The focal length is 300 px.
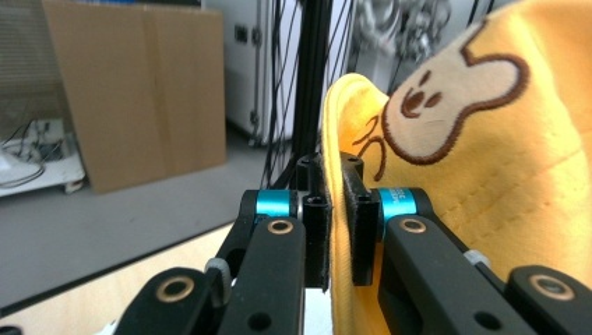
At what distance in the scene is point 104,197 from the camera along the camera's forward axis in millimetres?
1603

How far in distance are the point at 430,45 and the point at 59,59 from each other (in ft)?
8.624

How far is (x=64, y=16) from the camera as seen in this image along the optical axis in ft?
3.943

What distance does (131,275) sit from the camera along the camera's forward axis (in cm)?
38.2

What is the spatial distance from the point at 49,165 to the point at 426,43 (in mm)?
2828

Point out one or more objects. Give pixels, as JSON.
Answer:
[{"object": "yellow cap", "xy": [489, 140]}]

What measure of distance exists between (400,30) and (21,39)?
265.6cm

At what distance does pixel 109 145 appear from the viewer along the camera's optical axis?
1.521 metres

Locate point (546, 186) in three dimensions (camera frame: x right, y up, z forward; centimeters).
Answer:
(7.3, -0.6, 8.7)

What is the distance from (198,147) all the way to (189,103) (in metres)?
0.274

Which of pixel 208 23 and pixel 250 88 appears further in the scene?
pixel 250 88

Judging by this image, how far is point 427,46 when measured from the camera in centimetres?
256.6

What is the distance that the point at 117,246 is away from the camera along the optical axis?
1.314 metres

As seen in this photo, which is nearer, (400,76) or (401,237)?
(401,237)

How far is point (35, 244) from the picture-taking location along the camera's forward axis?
127.9 cm

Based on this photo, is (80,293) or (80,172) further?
(80,172)

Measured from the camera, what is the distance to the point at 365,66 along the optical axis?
8.863ft

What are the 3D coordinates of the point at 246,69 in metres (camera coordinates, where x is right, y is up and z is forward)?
(-0.314, 0.620, 1.922)
